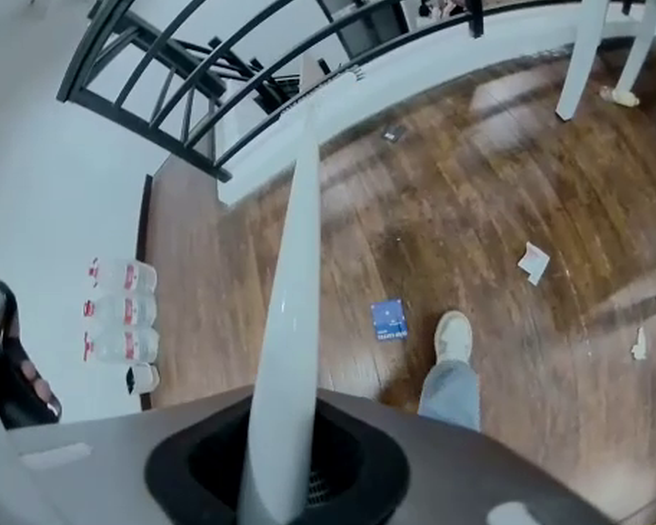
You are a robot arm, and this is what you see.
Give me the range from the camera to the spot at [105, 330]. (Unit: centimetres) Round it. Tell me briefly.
Somewhere near 97 centimetres.
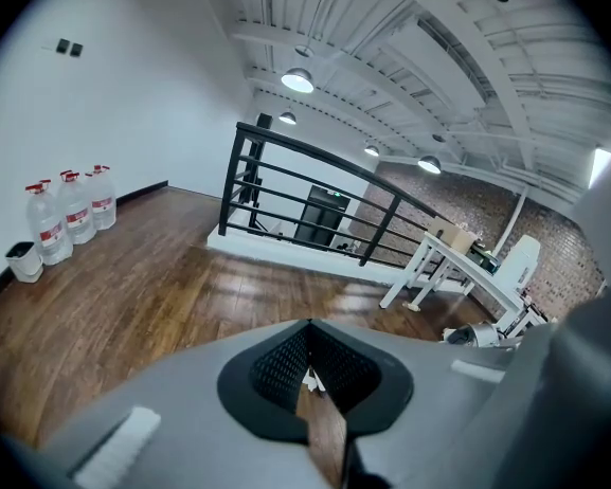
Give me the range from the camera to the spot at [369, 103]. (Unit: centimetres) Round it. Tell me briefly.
Somewhere near 316 centimetres.
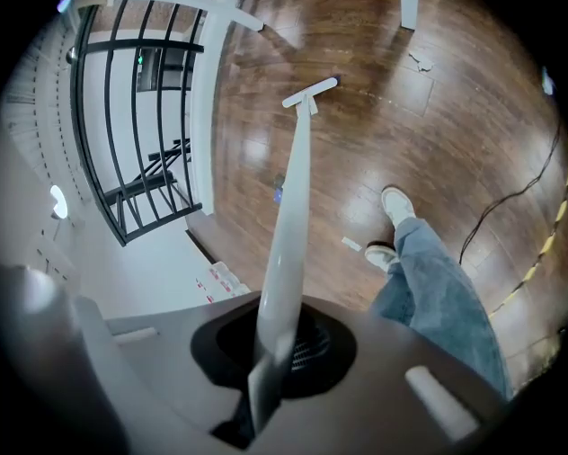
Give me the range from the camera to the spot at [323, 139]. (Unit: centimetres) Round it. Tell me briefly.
Somewhere near 51 centimetres.
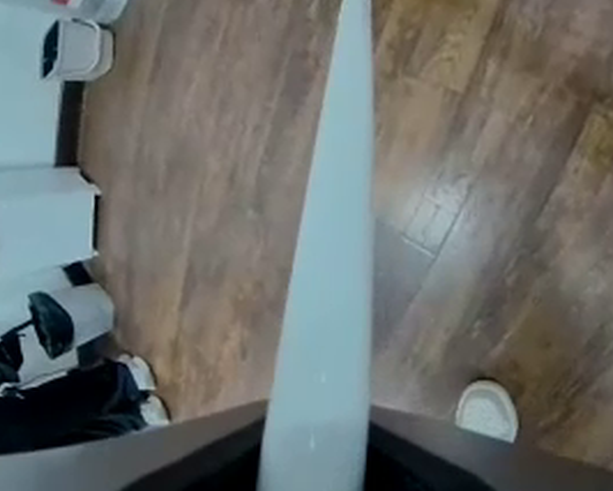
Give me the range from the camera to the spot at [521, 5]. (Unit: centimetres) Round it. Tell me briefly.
Somewhere near 38 centimetres.
